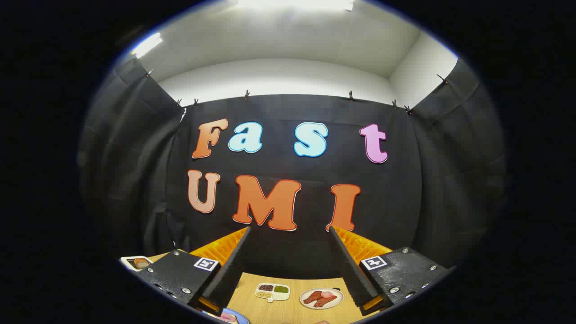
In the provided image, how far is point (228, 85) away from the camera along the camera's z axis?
140.2 cm

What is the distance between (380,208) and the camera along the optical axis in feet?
2.185

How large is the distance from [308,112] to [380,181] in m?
0.627

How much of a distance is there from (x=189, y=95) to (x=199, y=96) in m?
0.246

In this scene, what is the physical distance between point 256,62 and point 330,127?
1.761 metres

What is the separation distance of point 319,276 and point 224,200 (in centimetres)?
77.3

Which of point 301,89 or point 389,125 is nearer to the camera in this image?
point 389,125

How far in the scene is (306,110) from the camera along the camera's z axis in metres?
0.850

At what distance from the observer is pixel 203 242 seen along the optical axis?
0.787m

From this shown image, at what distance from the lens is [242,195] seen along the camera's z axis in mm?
765

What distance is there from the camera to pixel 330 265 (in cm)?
63.4

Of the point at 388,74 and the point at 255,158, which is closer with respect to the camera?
the point at 255,158

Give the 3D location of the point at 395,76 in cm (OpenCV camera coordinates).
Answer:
(158.5, -161.2, 138.1)

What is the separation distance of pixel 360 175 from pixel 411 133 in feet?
1.808

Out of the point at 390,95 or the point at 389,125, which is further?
the point at 390,95

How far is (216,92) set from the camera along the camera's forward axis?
137.3cm

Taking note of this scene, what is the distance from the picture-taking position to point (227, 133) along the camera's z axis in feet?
2.903

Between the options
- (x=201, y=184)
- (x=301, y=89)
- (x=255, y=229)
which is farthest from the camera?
(x=301, y=89)

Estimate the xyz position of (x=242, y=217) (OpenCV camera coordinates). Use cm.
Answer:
(-27.6, 31.7, 74.5)

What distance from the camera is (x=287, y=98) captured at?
0.895 meters

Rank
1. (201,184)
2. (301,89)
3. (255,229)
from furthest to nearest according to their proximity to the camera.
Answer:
1. (301,89)
2. (201,184)
3. (255,229)

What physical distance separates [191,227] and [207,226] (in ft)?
0.697

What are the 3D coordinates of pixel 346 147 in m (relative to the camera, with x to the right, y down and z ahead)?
(0.291, -0.127, 0.757)
